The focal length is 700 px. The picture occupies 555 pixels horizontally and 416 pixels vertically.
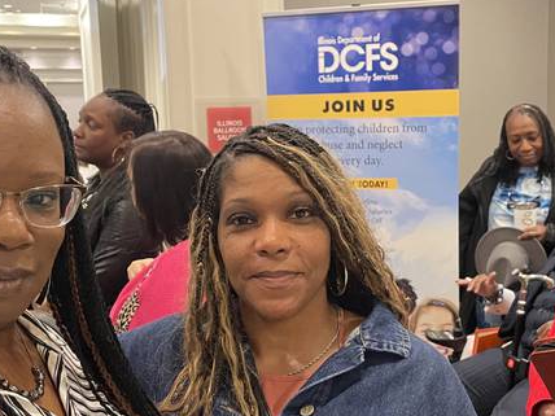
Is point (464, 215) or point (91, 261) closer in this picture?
point (91, 261)

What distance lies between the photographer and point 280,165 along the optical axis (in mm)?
1095

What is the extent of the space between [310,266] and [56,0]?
7.06 m

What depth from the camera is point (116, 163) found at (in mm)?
2742

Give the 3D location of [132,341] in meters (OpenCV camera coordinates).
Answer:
(-0.25, 0.23, 1.22)

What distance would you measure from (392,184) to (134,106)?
1.17m

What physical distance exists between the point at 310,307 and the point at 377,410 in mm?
200

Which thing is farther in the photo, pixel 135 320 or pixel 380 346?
pixel 135 320

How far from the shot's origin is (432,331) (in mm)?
2900

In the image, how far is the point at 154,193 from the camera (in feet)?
6.66

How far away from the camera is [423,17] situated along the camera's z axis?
3.05m

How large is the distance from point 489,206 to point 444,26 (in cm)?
106

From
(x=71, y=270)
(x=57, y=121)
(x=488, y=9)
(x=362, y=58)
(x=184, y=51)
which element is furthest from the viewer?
(x=488, y=9)

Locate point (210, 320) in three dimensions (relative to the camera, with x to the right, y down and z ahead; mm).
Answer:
(-108, 184, 1155)

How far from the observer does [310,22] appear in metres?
3.23

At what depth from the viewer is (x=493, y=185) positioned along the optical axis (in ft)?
12.0

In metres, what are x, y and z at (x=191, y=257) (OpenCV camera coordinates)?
(-0.15, 0.08, 1.21)

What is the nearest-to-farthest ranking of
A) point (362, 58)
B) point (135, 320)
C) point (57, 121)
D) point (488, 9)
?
point (57, 121)
point (135, 320)
point (362, 58)
point (488, 9)

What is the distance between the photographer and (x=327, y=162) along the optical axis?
1.14m

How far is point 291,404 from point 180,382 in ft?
0.60

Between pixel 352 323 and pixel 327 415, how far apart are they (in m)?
0.17

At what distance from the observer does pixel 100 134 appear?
288 cm

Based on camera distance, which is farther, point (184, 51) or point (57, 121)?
point (184, 51)
